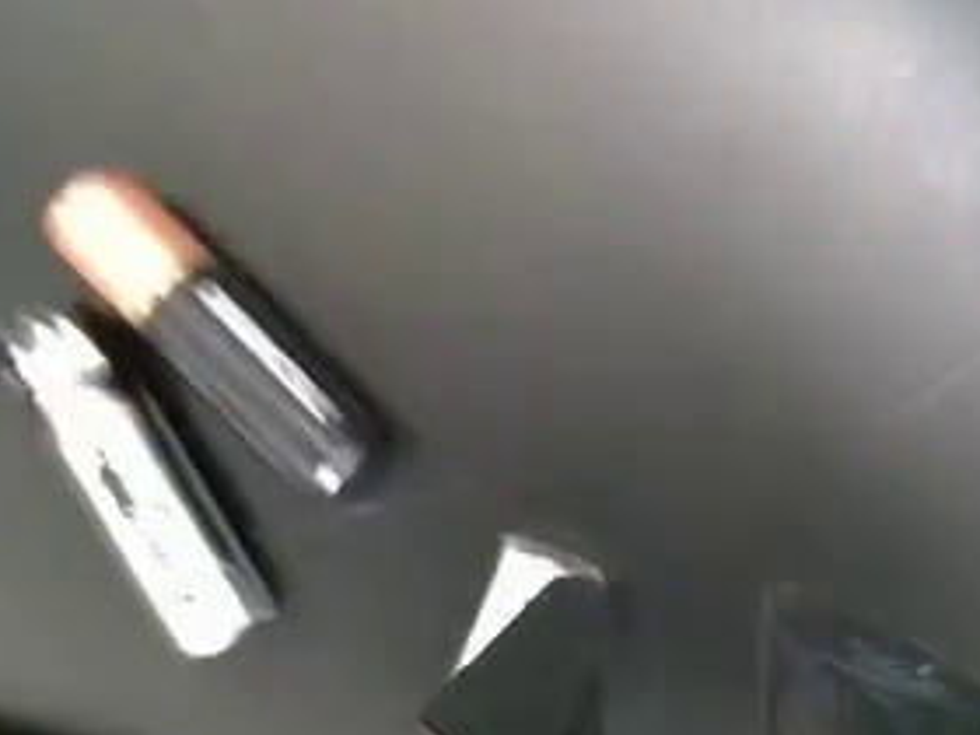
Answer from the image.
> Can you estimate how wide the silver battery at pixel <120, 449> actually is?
1.5 cm
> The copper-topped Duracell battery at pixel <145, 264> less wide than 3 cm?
yes
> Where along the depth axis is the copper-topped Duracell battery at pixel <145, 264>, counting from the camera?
14.8 cm
